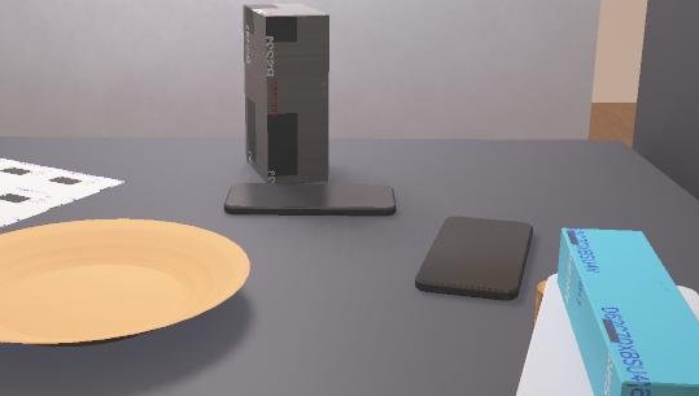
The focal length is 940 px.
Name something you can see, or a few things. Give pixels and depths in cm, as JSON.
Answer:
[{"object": "box", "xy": [287, 91], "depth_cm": 92.3}, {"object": "plate", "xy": [79, 282], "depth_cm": 69.5}, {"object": "phone", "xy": [310, 199], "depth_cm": 87.8}]

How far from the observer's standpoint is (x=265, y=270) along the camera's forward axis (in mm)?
731

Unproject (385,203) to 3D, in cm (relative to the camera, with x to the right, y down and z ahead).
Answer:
(3.4, 0.5, 87.0)

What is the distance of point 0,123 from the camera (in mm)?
1294

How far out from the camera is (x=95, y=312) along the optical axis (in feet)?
2.119

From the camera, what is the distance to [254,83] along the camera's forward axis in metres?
0.963

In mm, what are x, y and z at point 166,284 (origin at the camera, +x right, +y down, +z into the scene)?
(-134, 64, 692)

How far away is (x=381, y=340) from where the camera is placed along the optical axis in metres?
0.617

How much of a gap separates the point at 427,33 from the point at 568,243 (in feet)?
2.619

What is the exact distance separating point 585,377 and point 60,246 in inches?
17.75

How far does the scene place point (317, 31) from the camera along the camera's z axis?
0.914 m

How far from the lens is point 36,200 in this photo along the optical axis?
0.890m

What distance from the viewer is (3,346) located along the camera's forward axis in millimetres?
606
